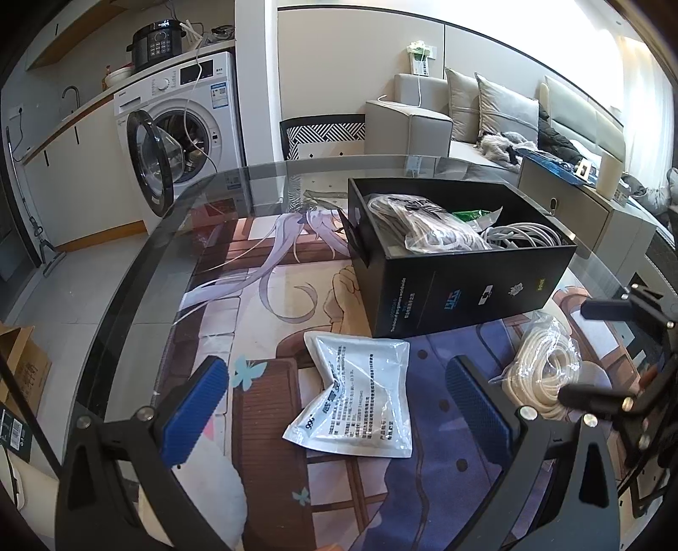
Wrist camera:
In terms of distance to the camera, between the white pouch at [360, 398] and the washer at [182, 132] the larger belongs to the washer.
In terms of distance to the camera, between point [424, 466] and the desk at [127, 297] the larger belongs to the desk at [127, 297].
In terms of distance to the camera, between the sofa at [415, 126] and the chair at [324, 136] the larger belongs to the chair.
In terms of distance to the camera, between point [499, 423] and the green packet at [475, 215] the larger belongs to the green packet at [475, 215].
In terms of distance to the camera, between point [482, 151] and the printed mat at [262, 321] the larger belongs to point [482, 151].
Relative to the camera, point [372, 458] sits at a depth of 0.121 m.
